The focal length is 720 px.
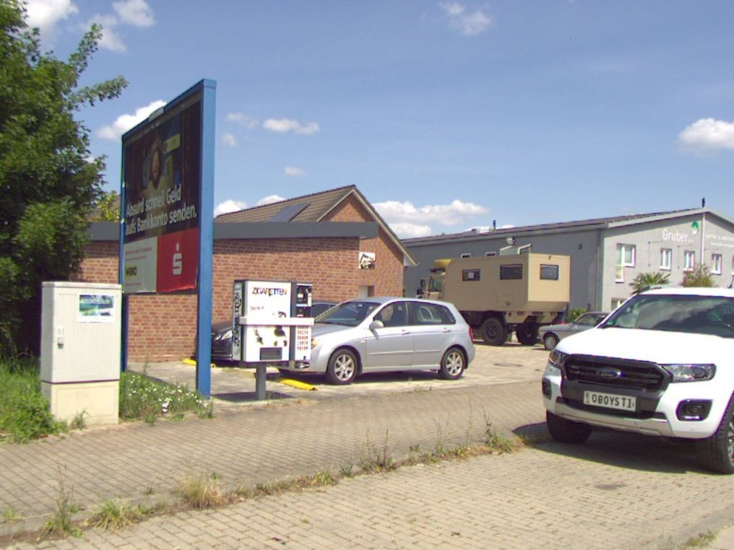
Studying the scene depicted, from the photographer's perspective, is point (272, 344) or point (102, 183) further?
point (102, 183)

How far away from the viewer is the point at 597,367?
24.7 feet

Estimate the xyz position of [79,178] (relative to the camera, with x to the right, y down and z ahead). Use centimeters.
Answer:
(-519, -169, 1248)

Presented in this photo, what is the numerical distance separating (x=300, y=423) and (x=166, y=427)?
152 centimetres

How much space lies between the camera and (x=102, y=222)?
46.7ft

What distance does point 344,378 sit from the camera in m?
11.8

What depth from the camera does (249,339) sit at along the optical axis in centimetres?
903

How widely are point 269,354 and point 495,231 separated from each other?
42.2 m

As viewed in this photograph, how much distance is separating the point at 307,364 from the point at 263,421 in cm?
386

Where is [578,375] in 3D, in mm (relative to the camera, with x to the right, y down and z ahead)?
(2130, 1003, 7641)

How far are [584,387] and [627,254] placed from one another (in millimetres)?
39034

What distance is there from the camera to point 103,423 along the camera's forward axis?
23.2 ft

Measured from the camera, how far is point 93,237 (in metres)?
14.1

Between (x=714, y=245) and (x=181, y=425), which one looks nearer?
(x=181, y=425)

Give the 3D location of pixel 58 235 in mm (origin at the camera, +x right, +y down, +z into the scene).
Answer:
(-5194, -645, 11573)

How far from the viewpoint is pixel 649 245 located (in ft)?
148

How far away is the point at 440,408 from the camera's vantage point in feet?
31.7

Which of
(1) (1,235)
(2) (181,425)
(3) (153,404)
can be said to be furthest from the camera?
(1) (1,235)

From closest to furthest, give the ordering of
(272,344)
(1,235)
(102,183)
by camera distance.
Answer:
(272,344)
(1,235)
(102,183)

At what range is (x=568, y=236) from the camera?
45013mm

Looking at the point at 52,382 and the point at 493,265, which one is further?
the point at 493,265

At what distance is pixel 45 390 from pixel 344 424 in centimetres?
326

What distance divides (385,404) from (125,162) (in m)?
6.44
